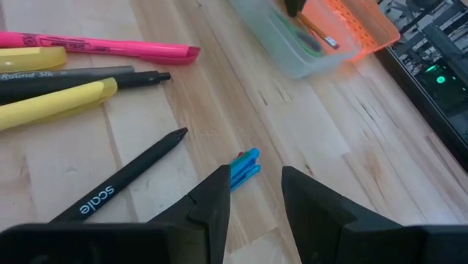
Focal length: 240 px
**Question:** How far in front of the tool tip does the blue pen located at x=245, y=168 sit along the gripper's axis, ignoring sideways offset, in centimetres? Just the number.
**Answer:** 5.9

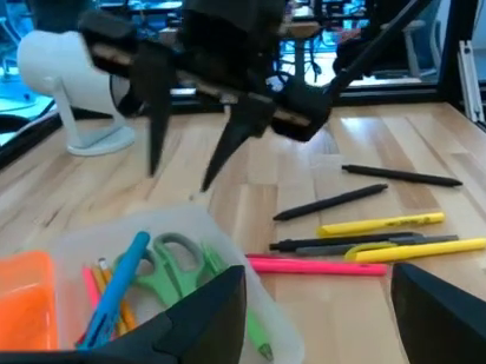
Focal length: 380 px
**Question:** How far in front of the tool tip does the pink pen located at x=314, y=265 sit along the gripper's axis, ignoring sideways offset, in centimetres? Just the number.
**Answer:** 20.0

